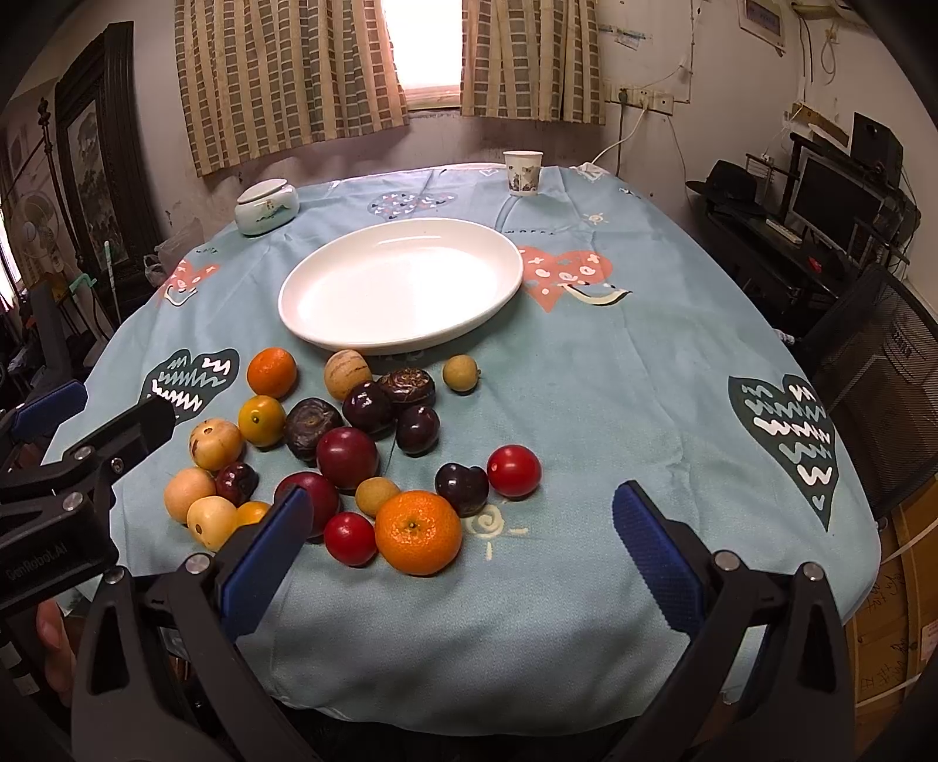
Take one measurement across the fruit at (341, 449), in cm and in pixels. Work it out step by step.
Real size ≈ 3.7 cm
Edge pixels: (328, 432), (365, 480)
Apparent size = √((365 - 328)² + (480 - 432)²) = 61 px
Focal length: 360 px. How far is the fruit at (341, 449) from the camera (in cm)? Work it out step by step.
Depth = focal length × real size / apparent size = 360 × 3.7 / 61 = 21.8 cm
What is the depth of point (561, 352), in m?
0.300
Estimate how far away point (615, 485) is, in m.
0.209
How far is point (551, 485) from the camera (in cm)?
21.6
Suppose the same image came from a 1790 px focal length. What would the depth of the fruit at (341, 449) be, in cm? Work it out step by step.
Depth = focal length × real size / apparent size = 1790 × 3.7 / 61 = 108.6 cm
